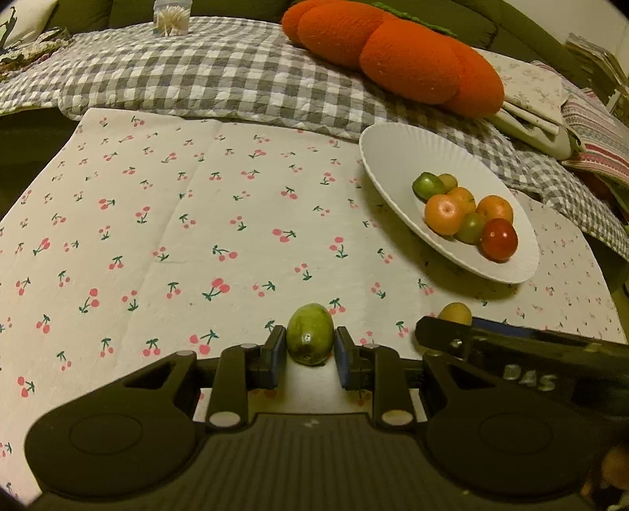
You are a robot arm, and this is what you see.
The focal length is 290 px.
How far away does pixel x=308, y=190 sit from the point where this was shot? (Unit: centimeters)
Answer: 25.1
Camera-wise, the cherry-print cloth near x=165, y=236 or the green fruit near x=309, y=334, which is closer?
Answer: green fruit
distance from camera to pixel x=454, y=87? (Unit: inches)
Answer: 11.3
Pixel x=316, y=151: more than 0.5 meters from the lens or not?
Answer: no
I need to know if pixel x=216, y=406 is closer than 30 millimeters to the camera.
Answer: no
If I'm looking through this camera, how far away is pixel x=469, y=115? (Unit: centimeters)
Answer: 33.3
